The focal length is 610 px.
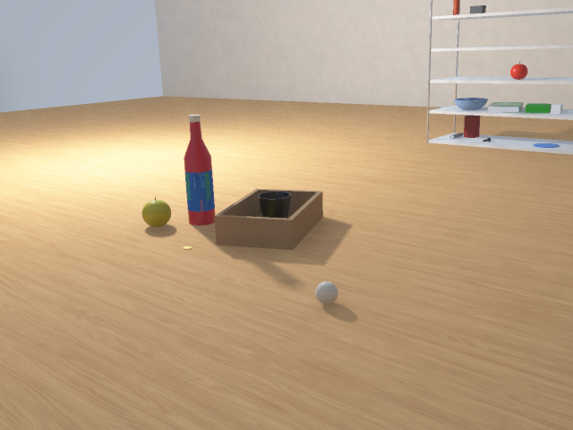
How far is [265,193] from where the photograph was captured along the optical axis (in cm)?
166.7

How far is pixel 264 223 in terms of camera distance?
145.9 centimetres

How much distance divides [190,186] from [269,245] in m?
0.332

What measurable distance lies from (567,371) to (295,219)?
0.732 m

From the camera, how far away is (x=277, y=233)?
1.456 m

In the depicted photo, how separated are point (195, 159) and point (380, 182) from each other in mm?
765

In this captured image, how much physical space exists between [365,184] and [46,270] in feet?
3.711

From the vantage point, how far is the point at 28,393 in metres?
0.875

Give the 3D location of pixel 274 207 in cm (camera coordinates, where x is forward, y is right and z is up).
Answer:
(160.3, -3.2, 2.0)

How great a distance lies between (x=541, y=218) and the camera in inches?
64.67

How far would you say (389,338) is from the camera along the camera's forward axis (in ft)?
3.290

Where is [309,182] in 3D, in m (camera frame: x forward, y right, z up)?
(2.176, 0.082, 0.117)

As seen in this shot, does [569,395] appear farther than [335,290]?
No

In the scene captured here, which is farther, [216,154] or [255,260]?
[216,154]

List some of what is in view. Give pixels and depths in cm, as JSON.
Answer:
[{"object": "cup", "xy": [275, 205], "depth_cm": 160.1}, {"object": "ball", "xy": [327, 293], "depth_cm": 111.9}, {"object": "bottle", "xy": [199, 177], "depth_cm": 165.0}]

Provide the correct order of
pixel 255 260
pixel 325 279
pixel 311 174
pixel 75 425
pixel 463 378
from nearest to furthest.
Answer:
pixel 75 425 → pixel 463 378 → pixel 325 279 → pixel 255 260 → pixel 311 174

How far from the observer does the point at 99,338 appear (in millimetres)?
1039

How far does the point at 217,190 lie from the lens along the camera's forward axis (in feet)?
6.895
